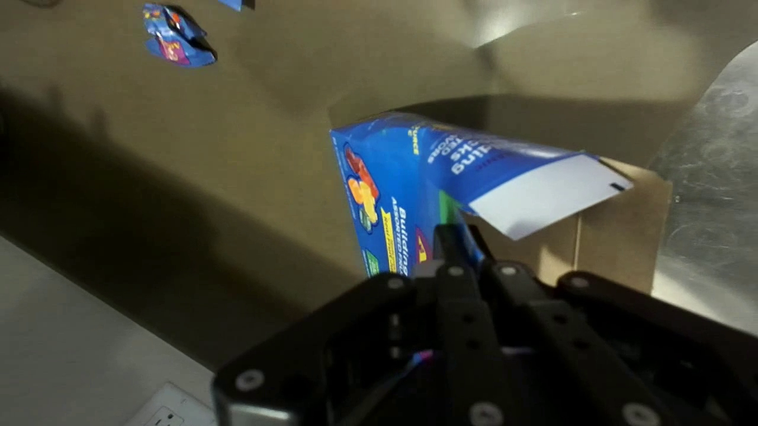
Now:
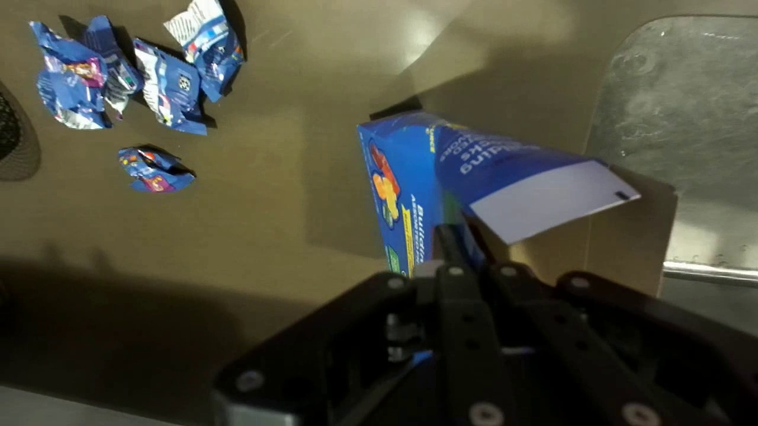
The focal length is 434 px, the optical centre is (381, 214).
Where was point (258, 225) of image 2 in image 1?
[264, 136]
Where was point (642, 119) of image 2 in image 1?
[714, 170]
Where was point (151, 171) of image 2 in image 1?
[171, 34]
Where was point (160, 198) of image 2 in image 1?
[171, 69]
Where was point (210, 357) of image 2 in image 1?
[178, 260]
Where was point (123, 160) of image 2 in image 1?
[146, 12]
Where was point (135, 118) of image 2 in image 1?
out of view
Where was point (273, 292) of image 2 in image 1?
[259, 214]
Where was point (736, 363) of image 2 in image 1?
on the gripper
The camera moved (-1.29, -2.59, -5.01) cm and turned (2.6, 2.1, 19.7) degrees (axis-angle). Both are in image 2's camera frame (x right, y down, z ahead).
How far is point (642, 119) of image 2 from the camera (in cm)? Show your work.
Same point in image 1: (714, 170)
Lens distortion: small
With the camera's turn undone = (714, 170) rotated by (-2.6, -2.1, -19.7) degrees = (657, 87)
Shift in y = 87 − 119 = -32 px
Pixels from centre = 87 − 214 = -127 px
Depth = (focal length × move down − pixels from centre × move ahead) ÷ shift = (434 × (-2.59) − (-127) × (-5.01)) ÷ (-32) = (-1124.06 − 636.27) ÷ (-32) = -1760.33 ÷ (-32) = 55.0 cm
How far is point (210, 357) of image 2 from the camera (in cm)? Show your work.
Same point in image 1: (178, 260)
Lens distortion: small
With the camera's turn undone = (178, 260) rotated by (-2.6, -2.1, -19.7) degrees = (188, 351)
Shift in x = 188 − 210 = -22 px
Pixels from centre = 188 − 381 = -193 px
Depth = (focal length × move right − pixels from centre × move ahead) ÷ shift = (434 × (-1.29) − (-193) × (-5.01)) ÷ (-22) = (-559.86 − 966.93) ÷ (-22) = -1526.79 ÷ (-22) = 69.4 cm
